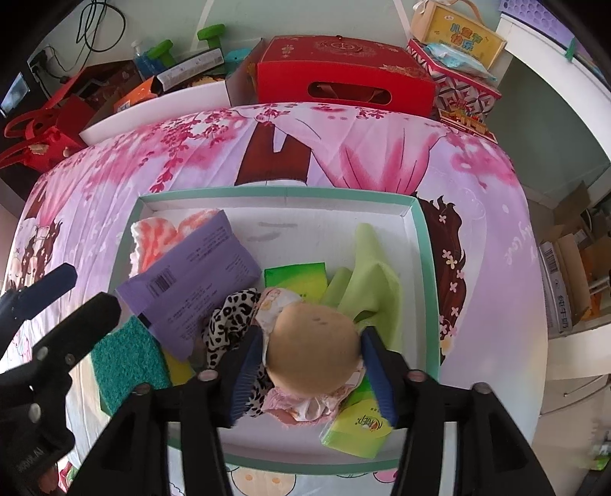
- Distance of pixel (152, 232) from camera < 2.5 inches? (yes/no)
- No
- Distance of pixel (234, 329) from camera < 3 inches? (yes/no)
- No
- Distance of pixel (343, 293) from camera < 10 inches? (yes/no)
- Yes
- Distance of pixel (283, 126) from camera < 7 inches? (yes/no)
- No
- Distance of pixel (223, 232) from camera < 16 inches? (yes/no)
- Yes
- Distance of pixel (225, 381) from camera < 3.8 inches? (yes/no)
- Yes
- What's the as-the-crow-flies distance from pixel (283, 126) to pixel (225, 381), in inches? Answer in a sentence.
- The real-world distance between pixel (283, 126) and pixel (225, 381) is approximately 11.7 inches.
